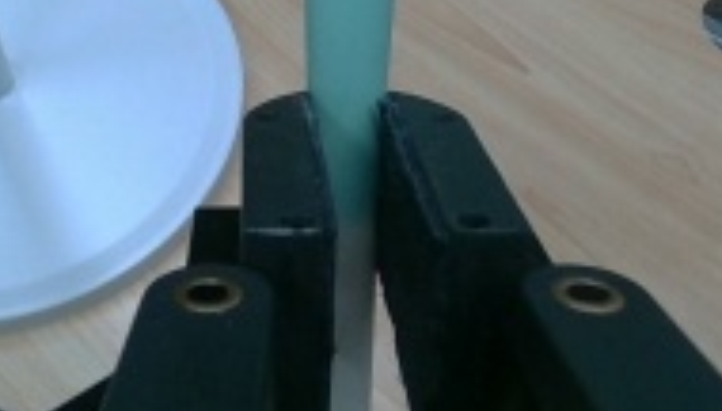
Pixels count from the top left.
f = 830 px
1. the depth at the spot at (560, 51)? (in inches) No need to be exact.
15 inches
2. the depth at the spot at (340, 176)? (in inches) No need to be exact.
4 inches
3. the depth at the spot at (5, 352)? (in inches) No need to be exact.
11 inches
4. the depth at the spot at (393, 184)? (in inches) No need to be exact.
4 inches
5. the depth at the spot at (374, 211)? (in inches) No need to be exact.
4 inches
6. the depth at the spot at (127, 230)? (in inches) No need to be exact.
12 inches
